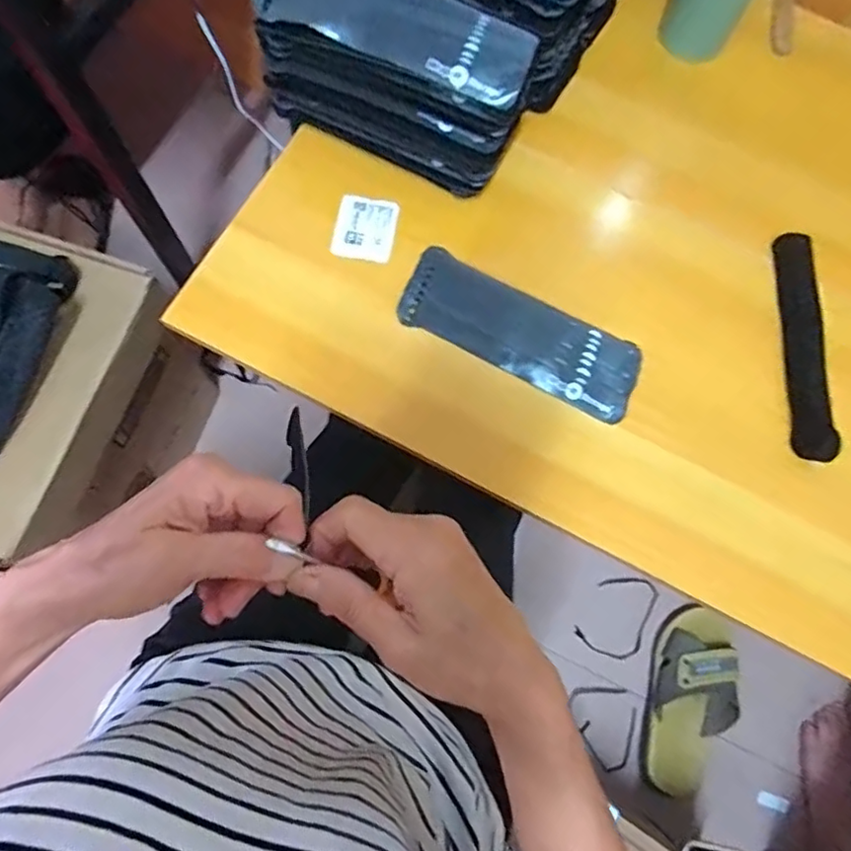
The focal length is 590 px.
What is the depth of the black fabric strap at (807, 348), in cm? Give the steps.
Edges: (785, 234), (818, 462)
True size across the view ≈ 19.0 cm
Size in the image = sqrt((818 - 785)^2 + (462 - 234)^2) = 230 px
Depth = focal length * true size / size in the image = 590 * 19.0 / 230 = 48.7 cm
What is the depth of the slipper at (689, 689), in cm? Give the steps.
Edges: (706, 608), (680, 798)
True size across the view ≈ 27.7 cm
Size in the image = sqrt((706 - 680)^2 + (798 - 608)^2) = 192 px
Depth = focal length * true size / size in the image = 590 * 27.7 / 192 = 85.1 cm
